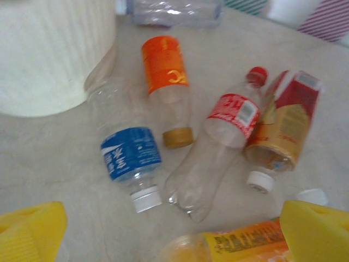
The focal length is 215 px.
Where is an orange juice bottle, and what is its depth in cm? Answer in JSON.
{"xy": [245, 245], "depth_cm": 22.0}
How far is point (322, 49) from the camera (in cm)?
42.3
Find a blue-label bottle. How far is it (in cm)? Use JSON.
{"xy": [131, 155], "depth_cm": 22.7}
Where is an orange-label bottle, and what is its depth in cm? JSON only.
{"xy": [166, 71], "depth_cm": 27.8}
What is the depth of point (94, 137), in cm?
29.2
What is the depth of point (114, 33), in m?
0.286
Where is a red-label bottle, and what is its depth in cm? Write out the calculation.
Location: (232, 117)
Edges: (201, 129), (241, 151)
Size in the image = sqrt((241 - 201)**2 + (151 - 129)**2) = 46 px
True size ~ 5.8 cm
Depth = focal length * true size / size in the image = 215 * 5.8 / 46 = 27.1 cm
